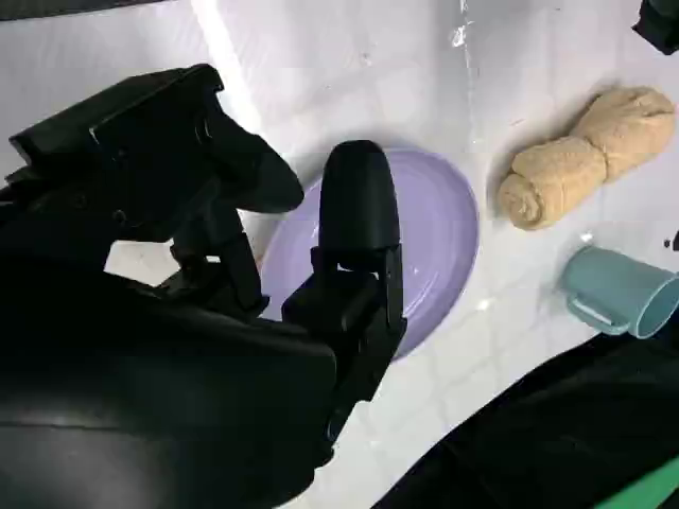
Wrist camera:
- Work out how far the towel located at x=586, y=156 is from the camera's viewpoint. [millimeters] Digits only.
= 354
- Could you estimate how far the plate located at x=435, y=249 is from the camera in millimeters? Digits only.
= 371
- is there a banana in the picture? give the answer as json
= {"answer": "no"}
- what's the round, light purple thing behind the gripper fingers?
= it's a plate.
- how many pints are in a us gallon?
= 8 pints
- The surface at x=298, y=47 or the surface at x=586, y=49: which one is nearer the camera?
= surface at x=298, y=47
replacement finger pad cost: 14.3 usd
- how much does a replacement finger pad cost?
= a replacement finger pad costs 14.3 usd.
- Next, the distance between the towel located at x=586, y=156 and the plate located at x=435, y=249. [millimeters] Digits only.
= 150
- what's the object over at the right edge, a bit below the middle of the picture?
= that's a mug lying on its side.
